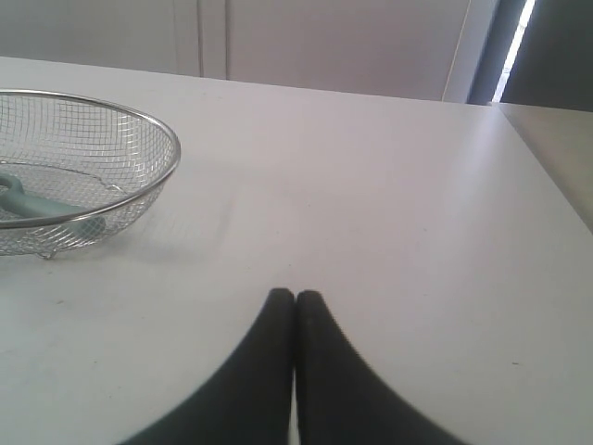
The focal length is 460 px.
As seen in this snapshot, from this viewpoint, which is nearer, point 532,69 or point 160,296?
point 160,296

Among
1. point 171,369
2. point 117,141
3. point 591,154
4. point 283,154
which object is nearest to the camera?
point 171,369

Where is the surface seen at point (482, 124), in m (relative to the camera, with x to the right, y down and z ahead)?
(0.253, -0.107, 0.623)

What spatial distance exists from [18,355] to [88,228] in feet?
0.289

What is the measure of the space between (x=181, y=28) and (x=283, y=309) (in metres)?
1.036

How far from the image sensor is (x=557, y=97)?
35.97 inches

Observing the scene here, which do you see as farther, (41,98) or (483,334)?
(41,98)

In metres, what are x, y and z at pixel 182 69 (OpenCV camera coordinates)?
(-0.266, -0.315, 1.074)

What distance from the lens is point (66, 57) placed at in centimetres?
103.7

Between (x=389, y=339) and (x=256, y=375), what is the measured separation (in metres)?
0.247

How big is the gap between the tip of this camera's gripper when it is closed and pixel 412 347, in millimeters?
206

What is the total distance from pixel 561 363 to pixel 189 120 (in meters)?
0.468

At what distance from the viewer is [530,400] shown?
274 mm

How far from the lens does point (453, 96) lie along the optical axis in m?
1.075

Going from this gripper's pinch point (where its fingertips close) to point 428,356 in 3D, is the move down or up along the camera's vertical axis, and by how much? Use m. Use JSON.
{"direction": "down", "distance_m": 0.065}

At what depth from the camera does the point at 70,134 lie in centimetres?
44.4

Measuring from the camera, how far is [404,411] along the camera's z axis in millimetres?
66

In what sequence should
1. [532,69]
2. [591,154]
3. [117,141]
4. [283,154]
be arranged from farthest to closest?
[532,69] → [591,154] → [283,154] → [117,141]

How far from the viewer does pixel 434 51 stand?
3.329 feet

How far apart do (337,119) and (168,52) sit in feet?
1.976

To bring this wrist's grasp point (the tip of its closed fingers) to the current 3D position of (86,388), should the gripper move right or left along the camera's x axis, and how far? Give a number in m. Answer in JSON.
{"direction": "left", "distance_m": 0.121}

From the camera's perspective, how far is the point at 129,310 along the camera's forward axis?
1.029 feet

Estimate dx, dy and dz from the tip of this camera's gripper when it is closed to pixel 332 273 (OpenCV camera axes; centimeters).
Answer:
(2.7, 2.1, 23.5)

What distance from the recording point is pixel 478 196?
46.8 cm

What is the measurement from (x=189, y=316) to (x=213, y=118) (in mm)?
340

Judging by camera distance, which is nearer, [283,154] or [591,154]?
[283,154]

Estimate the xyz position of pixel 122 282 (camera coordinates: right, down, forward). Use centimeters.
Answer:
(-12.6, 5.7, 33.5)
